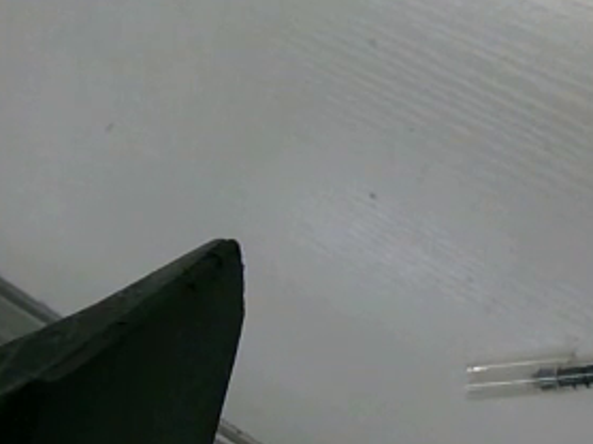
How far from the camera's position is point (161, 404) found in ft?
0.395

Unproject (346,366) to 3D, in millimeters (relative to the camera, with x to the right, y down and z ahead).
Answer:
(23, 62, 373)

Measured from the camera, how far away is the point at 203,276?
0.137 meters

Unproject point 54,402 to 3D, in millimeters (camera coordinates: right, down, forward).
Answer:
(-24, 18, 92)

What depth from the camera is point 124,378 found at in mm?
109

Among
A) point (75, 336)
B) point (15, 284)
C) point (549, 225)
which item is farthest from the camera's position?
point (15, 284)

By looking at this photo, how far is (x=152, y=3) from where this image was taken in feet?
1.296

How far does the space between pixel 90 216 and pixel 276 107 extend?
0.128 meters

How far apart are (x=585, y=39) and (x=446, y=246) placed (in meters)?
0.099

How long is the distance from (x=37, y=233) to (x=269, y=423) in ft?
0.532

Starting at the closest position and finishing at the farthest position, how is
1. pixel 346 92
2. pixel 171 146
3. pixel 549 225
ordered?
pixel 549 225 → pixel 346 92 → pixel 171 146

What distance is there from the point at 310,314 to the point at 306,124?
0.084 metres

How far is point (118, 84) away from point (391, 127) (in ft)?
0.483

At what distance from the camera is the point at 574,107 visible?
29.1 cm

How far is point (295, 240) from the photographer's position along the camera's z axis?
375 mm

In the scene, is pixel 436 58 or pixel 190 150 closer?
pixel 436 58

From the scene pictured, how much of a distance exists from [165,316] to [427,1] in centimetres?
22.9

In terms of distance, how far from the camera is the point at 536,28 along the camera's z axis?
293mm

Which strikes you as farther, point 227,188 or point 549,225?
point 227,188

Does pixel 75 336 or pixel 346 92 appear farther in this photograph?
pixel 346 92

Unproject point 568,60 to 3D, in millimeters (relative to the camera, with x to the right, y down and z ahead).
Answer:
(98, -58, 289)

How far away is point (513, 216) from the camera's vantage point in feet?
1.029

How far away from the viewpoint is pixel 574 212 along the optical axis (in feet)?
0.981
